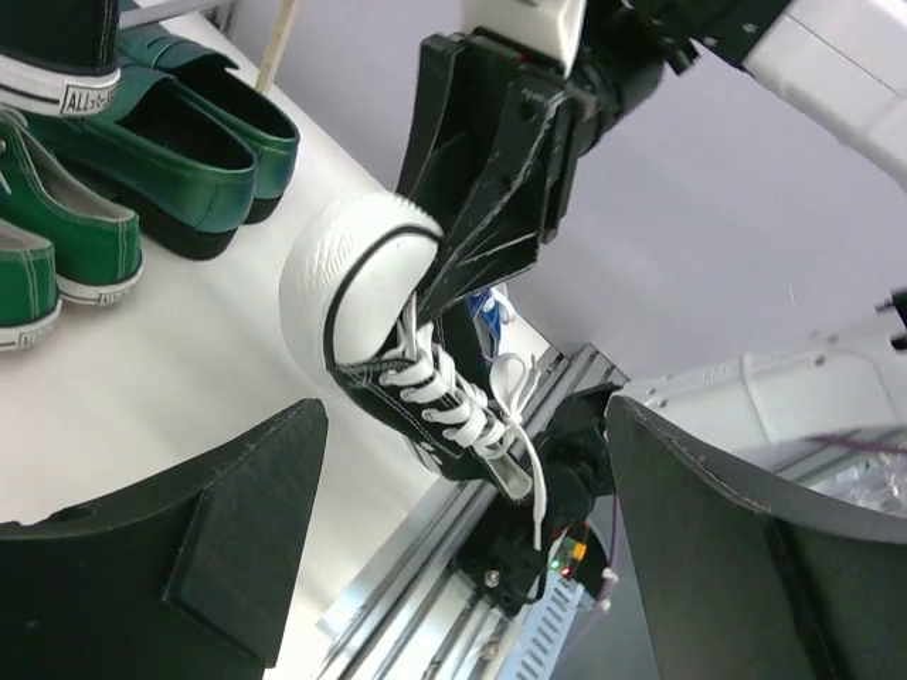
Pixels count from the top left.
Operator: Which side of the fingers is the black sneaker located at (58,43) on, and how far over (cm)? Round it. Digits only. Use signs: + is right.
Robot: -18
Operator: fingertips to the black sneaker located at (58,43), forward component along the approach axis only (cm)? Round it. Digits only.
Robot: 18
